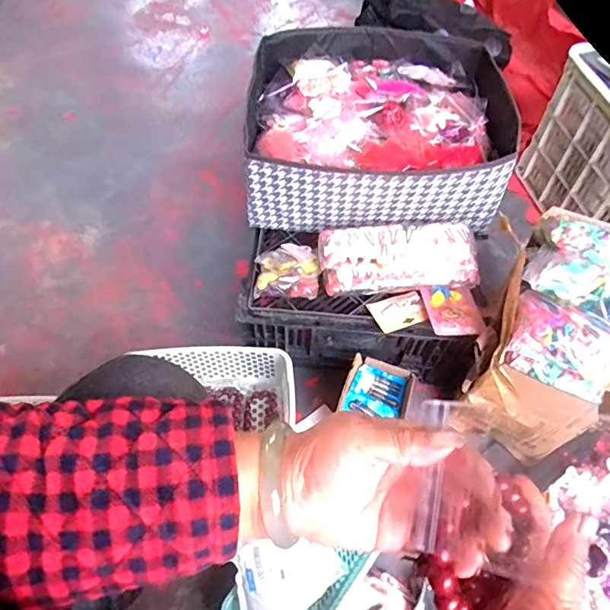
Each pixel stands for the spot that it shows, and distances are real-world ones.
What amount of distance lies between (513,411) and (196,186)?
818 mm

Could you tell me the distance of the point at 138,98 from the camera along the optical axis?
4.466 feet

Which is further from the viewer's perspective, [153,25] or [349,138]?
[153,25]

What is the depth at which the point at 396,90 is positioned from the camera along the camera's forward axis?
2.528 ft

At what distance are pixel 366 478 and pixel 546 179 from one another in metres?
1.018

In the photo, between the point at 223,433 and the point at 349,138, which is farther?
the point at 349,138

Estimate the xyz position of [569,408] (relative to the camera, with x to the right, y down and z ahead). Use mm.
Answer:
(338, 132, 601)

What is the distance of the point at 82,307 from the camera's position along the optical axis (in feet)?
3.142

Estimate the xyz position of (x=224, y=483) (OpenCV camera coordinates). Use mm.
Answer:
(-46, 101, 267)

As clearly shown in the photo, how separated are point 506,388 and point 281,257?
0.372m

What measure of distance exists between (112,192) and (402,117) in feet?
2.595

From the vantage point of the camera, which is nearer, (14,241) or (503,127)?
(503,127)

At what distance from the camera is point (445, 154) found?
2.268 feet

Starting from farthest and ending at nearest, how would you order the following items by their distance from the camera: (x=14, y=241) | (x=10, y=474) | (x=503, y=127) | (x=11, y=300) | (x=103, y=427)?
1. (x=14, y=241)
2. (x=11, y=300)
3. (x=503, y=127)
4. (x=103, y=427)
5. (x=10, y=474)

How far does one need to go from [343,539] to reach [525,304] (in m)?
0.449

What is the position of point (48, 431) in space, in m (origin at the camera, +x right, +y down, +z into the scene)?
(-0.149, 0.074, 0.273)

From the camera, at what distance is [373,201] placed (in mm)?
701

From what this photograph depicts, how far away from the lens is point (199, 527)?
10.38 inches

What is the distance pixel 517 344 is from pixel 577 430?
15.5 cm

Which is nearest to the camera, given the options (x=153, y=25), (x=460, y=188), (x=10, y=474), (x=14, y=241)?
(x=10, y=474)

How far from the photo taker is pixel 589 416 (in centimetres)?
60.0

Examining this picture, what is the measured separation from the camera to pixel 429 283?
2.311 feet

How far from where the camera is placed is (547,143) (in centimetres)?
104.4
